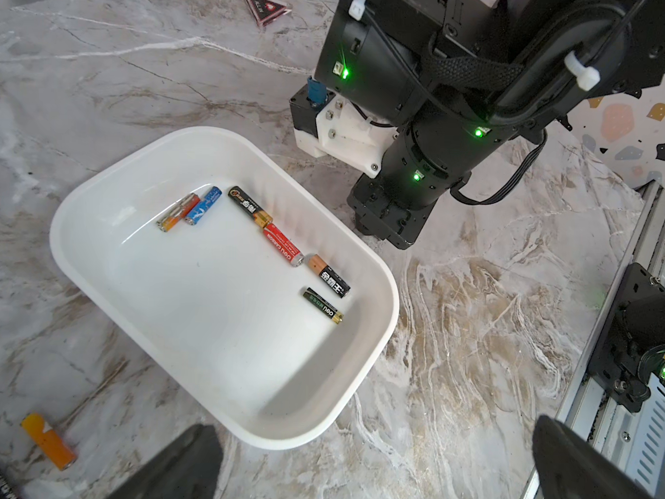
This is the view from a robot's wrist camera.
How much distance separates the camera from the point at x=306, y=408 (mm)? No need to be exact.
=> 289 millimetres
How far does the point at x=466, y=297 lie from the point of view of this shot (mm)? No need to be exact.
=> 362 millimetres
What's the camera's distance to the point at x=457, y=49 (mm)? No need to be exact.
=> 159 millimetres
